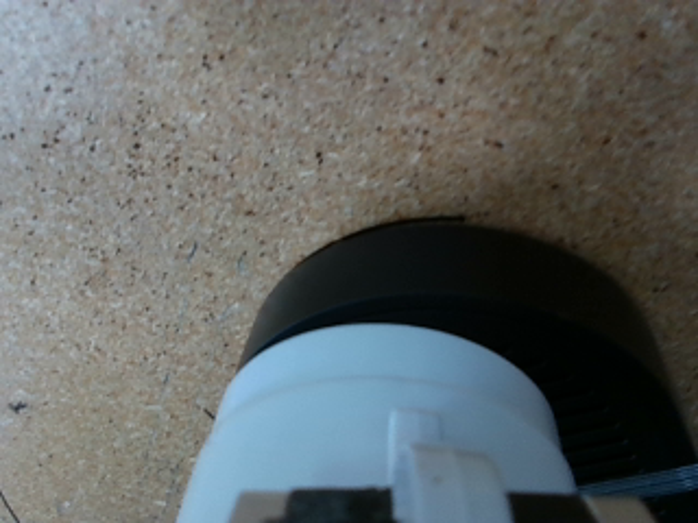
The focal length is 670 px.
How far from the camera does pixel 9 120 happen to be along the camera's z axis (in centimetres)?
16.6

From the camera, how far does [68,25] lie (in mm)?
149

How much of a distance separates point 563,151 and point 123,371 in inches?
6.02

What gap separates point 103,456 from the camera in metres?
0.25

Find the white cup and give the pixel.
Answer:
(382, 447)

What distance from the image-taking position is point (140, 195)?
174 mm

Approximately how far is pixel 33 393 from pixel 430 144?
167 millimetres

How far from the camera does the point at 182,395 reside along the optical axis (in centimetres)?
22.3

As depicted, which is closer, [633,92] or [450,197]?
[633,92]

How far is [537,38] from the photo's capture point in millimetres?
138

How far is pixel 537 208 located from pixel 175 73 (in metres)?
0.09

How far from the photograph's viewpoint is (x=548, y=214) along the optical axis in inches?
6.40

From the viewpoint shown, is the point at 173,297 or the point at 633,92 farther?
the point at 173,297

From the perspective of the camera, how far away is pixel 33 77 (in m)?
0.16

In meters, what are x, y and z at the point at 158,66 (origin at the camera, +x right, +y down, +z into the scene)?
(-0.046, -0.044, 0.152)

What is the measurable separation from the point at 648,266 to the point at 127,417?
0.17m

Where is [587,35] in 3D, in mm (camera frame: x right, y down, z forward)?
(46, -46, 136)

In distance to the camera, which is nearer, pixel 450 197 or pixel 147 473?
pixel 450 197
